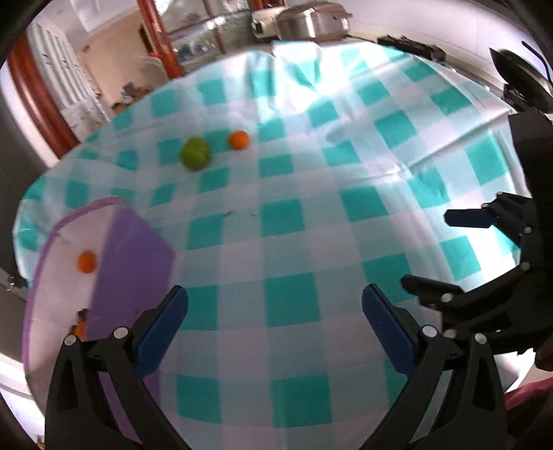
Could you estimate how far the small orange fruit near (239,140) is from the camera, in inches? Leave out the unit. 15.2
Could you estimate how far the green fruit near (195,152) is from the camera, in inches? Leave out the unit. 14.3
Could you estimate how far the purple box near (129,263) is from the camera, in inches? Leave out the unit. 7.4
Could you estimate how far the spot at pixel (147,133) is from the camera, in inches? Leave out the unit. 14.8
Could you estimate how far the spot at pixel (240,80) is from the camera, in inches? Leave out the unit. 13.9
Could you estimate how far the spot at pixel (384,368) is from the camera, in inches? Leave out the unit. 6.1
